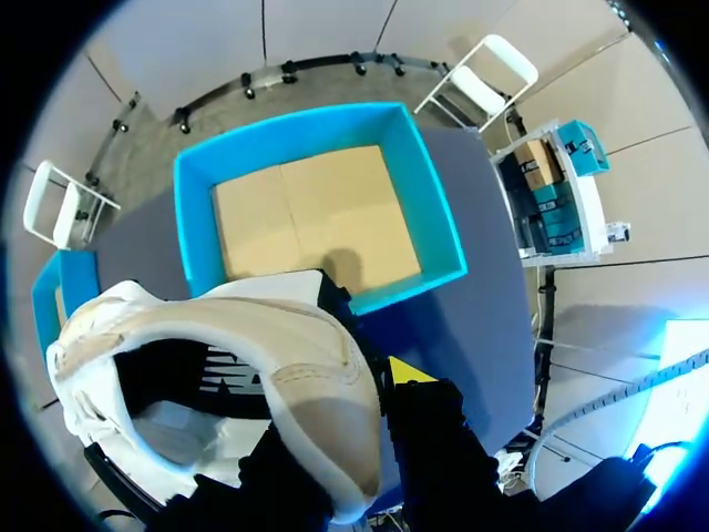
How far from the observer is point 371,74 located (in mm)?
1301

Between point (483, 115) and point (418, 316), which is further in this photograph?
point (483, 115)

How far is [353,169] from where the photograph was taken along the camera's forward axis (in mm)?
428

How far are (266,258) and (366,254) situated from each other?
0.593ft

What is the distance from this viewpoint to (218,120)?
3.366ft

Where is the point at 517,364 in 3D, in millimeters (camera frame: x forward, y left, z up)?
(532, -421, -260)

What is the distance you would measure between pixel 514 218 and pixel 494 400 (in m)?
1.29

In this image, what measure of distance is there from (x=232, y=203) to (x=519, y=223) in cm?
160.0

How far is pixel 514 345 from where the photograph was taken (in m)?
0.53

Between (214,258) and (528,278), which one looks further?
(528,278)

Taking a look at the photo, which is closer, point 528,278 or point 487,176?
point 487,176

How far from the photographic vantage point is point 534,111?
137.9cm

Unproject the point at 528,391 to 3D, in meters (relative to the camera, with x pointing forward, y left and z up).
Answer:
(0.549, -0.509, -0.381)

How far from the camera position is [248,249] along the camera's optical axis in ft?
1.23

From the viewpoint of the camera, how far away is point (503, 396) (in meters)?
0.52

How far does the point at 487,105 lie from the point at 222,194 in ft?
4.89

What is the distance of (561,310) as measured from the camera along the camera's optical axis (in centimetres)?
142.8

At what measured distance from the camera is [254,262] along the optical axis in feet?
1.23

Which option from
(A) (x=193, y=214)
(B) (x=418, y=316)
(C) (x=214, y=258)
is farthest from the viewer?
(B) (x=418, y=316)

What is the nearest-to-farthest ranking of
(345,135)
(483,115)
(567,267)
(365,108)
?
1. (365,108)
2. (345,135)
3. (567,267)
4. (483,115)

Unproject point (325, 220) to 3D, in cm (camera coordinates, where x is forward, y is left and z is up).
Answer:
(41.1, 8.2, 9.6)

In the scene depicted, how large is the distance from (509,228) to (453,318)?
291 mm

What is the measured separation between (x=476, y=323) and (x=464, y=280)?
0.346 feet
